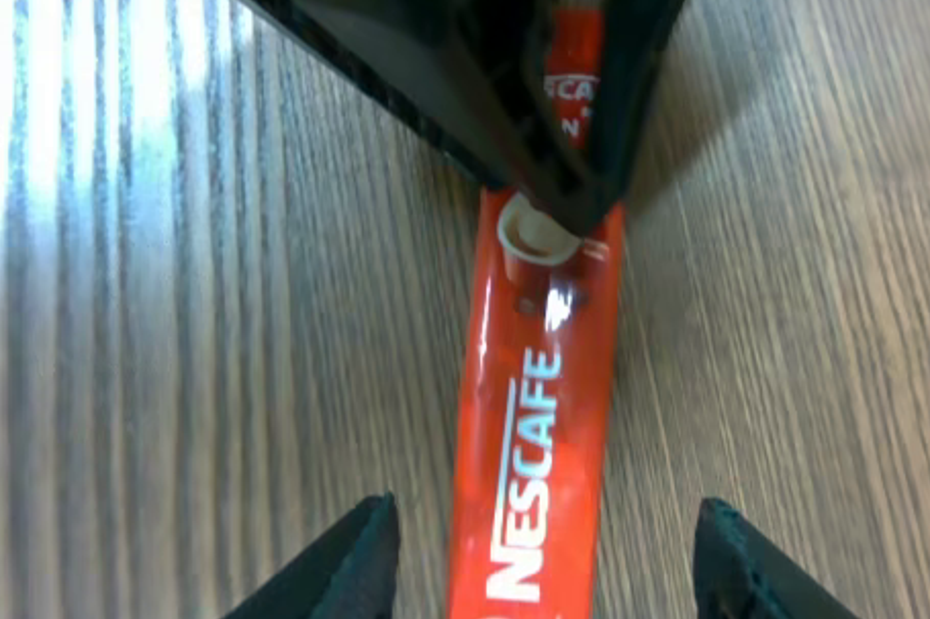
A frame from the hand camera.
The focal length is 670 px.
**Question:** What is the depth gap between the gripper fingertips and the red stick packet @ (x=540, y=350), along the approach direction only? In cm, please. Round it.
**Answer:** 4

